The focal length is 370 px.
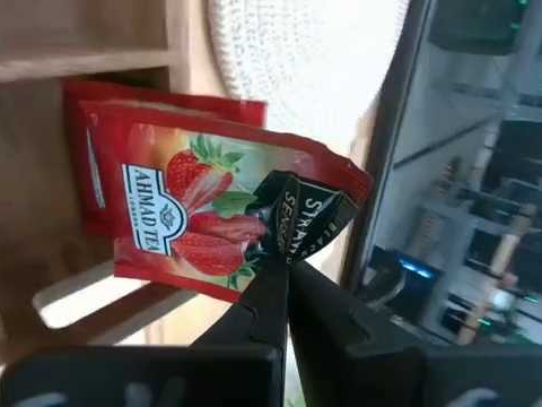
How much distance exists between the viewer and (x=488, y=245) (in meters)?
3.131

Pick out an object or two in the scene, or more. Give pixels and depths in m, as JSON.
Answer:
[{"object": "red strawberry tea sachet", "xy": [199, 215], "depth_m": 0.107}]

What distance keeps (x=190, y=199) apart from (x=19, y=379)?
0.072m

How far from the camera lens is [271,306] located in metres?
0.072

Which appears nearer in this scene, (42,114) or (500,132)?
(42,114)

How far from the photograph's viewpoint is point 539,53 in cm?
241.9

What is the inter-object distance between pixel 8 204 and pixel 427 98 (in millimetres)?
3289

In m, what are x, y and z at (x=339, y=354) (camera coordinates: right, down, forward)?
(0.011, 0.025, 0.061)

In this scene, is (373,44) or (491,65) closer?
(373,44)

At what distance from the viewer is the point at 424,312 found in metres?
3.514

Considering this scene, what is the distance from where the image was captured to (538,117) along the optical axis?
8.503 feet

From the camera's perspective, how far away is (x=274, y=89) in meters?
0.217

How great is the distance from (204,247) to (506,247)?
11.557ft

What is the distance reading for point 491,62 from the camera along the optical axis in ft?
8.568

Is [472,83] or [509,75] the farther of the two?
[472,83]

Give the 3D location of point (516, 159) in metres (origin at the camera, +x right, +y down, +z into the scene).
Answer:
(1.839, -0.326, 2.841)

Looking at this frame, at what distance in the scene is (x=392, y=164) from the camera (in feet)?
1.210
